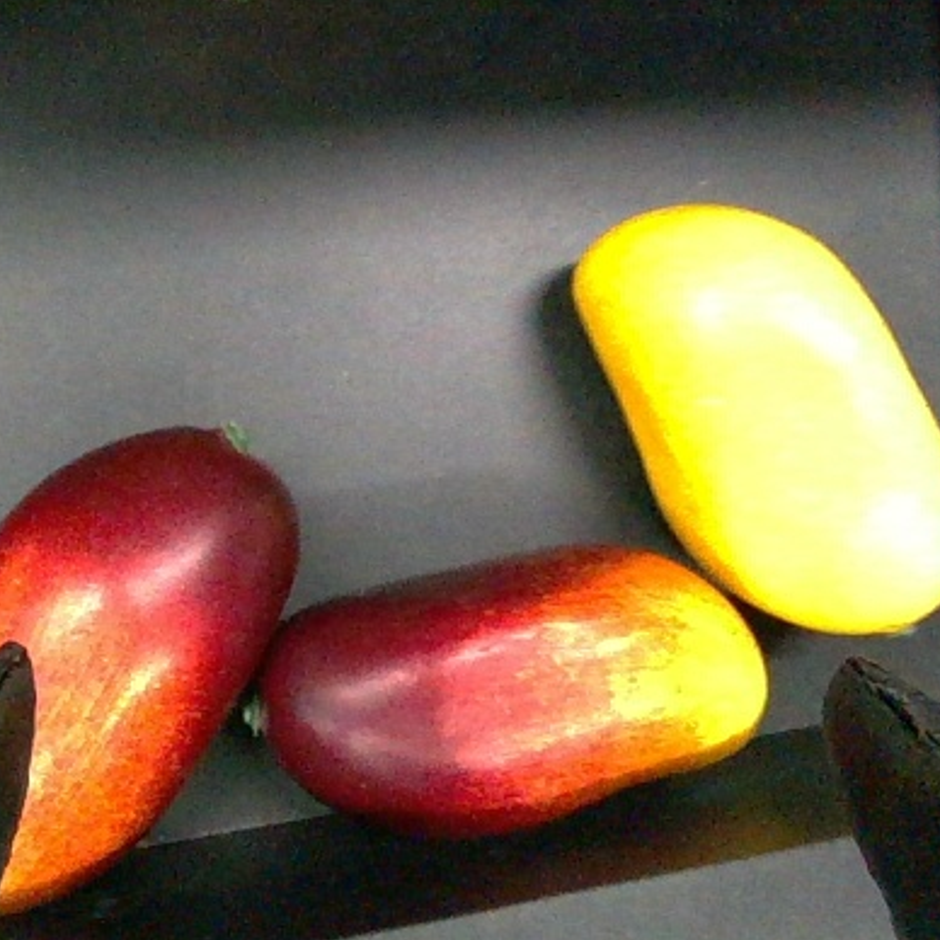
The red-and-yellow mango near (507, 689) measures 0.06 metres across.
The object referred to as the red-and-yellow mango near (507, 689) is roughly 0.11 metres long.
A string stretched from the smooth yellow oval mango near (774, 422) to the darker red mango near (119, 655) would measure 0.15 metres.
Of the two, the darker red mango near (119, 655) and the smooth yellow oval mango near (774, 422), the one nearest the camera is the darker red mango.
